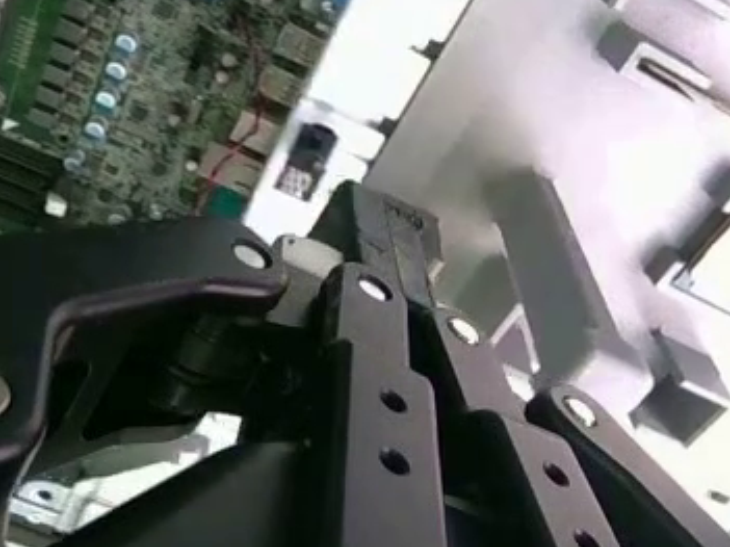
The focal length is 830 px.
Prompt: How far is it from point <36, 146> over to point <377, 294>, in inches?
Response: I'd say 11.0 inches.

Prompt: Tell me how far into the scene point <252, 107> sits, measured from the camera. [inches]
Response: Roughly 12.8 inches.

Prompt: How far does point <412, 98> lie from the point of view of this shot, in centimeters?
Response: Point <412, 98> sits about 36.3 centimeters away.

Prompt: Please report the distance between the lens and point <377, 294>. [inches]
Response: Point <377, 294> sits about 4.9 inches away.

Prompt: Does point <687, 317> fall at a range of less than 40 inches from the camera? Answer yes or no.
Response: yes

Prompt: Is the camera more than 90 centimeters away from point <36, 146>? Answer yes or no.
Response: no

